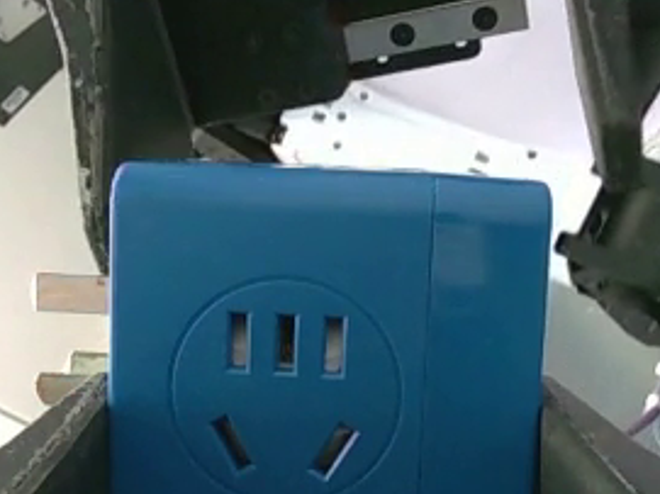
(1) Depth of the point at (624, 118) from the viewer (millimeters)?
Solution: 154 mm
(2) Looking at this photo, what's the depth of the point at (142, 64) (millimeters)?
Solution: 191 mm
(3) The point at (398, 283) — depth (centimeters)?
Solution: 12.4 cm
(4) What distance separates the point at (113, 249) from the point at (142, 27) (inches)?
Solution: 3.3 in
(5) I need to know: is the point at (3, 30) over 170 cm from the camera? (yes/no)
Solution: No
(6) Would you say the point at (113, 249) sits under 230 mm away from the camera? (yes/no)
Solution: Yes
